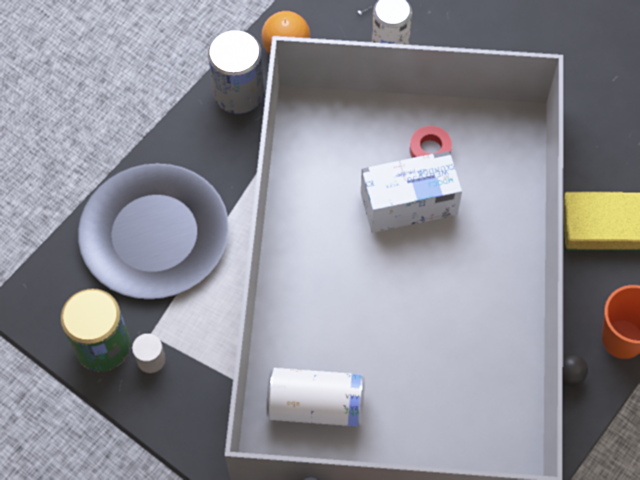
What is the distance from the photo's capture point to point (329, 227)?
186.7cm

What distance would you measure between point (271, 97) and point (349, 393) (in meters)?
0.432

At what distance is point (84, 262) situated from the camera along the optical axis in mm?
1849

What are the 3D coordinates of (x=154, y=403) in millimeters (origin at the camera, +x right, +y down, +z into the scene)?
(-216, 213, 1760)

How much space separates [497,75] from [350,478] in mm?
617

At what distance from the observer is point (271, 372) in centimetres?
171.4

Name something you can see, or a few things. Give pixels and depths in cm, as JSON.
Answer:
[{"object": "plate", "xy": [153, 231], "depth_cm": 186.4}, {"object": "can", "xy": [315, 397], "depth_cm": 169.2}]

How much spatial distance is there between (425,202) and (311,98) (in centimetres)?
26.1

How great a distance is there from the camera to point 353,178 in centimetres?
190.0

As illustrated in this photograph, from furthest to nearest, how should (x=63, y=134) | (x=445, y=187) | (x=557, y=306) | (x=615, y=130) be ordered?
(x=63, y=134)
(x=615, y=130)
(x=445, y=187)
(x=557, y=306)

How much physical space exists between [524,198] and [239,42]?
45.3cm

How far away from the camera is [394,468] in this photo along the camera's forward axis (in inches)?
62.90

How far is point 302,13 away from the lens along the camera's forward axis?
2.026 m

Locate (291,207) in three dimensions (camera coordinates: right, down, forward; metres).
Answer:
(-0.040, -0.045, 1.881)

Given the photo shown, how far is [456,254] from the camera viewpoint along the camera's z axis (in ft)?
6.063

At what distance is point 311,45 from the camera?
6.129ft

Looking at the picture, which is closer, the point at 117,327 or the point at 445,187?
the point at 117,327

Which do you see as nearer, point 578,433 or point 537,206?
point 578,433
